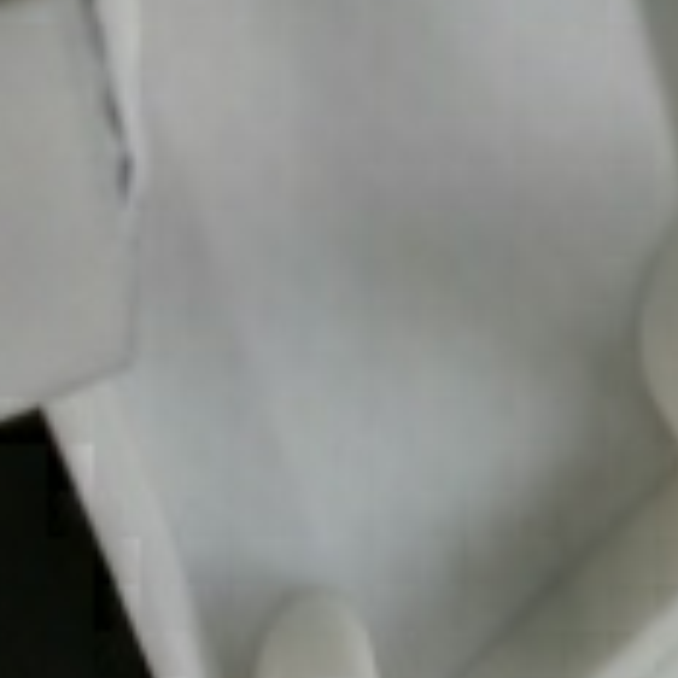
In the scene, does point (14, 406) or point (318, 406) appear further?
point (318, 406)

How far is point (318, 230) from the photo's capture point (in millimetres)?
219

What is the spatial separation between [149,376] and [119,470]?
14 millimetres

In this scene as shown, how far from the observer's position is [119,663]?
0.238 m

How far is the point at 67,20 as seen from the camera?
0.124 meters

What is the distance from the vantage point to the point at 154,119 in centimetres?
21.0

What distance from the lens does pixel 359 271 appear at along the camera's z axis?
0.729 feet

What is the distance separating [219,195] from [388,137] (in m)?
0.041

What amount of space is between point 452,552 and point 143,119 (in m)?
0.100

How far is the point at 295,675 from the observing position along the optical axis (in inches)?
9.16

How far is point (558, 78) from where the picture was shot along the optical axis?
0.723ft

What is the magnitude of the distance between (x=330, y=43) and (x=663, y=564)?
11.3 centimetres

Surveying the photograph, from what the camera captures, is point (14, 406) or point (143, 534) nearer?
point (14, 406)

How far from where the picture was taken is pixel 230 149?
21.3 cm

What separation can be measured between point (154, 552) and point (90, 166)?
0.341 ft

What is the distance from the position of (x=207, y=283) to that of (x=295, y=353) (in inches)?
0.92

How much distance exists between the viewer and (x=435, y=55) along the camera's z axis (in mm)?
215

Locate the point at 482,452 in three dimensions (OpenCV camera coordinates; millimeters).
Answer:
(37, 16, 236)

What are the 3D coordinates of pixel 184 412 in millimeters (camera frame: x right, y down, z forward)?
(-38, 10, 224)

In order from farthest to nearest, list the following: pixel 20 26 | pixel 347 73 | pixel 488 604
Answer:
pixel 488 604
pixel 347 73
pixel 20 26

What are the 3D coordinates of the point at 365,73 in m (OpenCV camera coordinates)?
(0.006, -0.035, 0.213)

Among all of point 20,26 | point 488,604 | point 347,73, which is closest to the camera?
point 20,26

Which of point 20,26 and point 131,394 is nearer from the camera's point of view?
point 20,26
